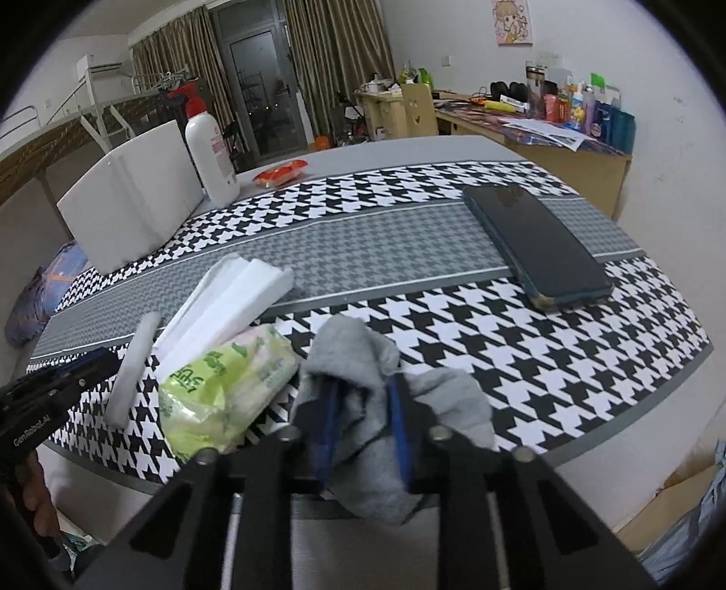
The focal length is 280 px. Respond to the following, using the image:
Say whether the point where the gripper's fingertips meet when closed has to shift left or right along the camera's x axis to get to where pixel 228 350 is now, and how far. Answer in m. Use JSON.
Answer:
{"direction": "left", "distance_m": 0.066}

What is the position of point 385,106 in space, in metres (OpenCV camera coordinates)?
(0.152, -1.362, 1.503)

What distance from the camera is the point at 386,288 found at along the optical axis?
18.2 cm

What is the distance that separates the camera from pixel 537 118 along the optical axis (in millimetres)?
651

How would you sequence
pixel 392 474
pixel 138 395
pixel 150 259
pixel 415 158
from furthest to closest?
pixel 415 158, pixel 150 259, pixel 138 395, pixel 392 474

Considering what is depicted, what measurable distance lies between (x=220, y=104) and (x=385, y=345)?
399.8 cm

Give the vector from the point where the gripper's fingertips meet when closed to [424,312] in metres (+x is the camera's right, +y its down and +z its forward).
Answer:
(0.036, -0.035, 0.034)

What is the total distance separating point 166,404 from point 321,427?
7.2cm

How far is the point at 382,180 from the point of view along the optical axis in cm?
31.0

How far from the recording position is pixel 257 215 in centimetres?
30.0

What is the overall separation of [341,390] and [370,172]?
1.013 feet

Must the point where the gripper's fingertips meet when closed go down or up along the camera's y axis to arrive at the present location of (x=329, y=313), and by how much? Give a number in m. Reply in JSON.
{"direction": "up", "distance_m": 0.034}

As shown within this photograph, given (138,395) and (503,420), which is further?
(138,395)

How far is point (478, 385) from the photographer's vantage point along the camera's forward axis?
0.115m

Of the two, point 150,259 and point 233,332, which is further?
point 150,259

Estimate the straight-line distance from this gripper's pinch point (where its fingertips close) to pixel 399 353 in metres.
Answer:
0.025

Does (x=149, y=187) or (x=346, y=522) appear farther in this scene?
(x=149, y=187)

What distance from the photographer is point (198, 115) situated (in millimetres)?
252

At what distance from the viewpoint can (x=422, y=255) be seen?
0.200 meters

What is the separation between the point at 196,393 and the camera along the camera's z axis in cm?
10.0

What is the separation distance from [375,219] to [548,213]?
0.163 m

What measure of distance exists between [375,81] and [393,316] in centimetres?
306.1

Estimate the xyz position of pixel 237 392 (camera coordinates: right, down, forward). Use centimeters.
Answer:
(-5.6, 3.7, 11.2)

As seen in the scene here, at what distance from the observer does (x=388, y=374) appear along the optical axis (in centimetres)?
12.7

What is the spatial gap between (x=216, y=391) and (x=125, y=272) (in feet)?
1.146

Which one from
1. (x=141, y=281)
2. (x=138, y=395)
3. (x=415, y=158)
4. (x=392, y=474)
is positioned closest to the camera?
(x=392, y=474)

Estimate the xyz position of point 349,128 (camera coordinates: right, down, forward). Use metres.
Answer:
(-0.152, -2.021, 2.633)
